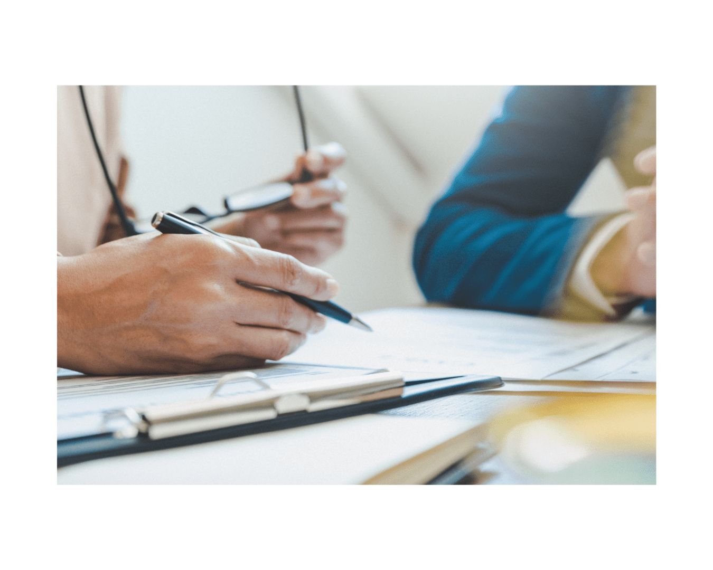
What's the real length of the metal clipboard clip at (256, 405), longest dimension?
115mm
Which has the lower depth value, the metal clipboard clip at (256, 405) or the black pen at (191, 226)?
the metal clipboard clip
